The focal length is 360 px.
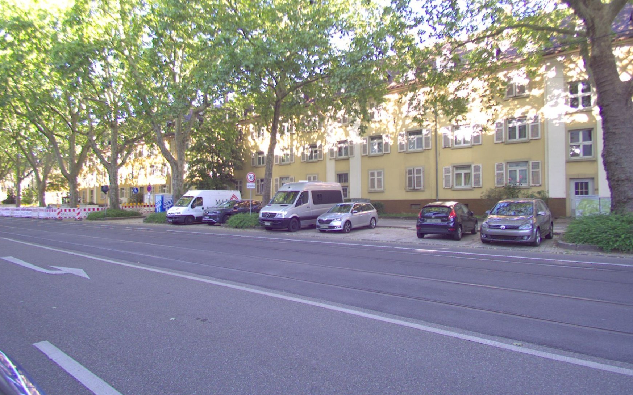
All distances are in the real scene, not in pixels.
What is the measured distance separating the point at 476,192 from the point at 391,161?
22.6 ft

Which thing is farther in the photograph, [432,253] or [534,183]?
[534,183]

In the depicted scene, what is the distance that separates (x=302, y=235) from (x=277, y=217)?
164 cm

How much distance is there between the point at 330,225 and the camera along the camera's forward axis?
17.2m

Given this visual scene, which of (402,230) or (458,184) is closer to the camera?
(402,230)

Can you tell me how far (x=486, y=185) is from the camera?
25392mm

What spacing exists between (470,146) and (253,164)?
2212 centimetres

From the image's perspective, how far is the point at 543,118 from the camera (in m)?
23.5

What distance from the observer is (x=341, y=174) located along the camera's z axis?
32.4 metres

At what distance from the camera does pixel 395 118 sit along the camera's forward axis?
29.4 meters

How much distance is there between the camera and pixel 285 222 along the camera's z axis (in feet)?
58.9

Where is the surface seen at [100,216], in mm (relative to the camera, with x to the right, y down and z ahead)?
(-19477, 1656, 31925)

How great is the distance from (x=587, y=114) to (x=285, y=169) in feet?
79.1

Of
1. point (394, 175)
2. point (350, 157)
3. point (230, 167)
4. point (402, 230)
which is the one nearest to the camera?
point (402, 230)

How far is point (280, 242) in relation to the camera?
1271cm

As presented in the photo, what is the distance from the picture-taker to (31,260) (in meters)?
9.09

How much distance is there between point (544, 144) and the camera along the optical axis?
23424mm

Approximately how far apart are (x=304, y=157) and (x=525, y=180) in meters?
18.4

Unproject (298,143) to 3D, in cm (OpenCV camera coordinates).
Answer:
(-180, -514, 3544)

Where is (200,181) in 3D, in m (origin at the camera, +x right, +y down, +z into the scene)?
(-12.39, -1.71, 38.00)

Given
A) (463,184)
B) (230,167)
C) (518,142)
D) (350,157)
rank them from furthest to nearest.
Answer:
(230,167)
(350,157)
(463,184)
(518,142)

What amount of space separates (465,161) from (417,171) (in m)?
3.50

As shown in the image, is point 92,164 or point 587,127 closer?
point 587,127
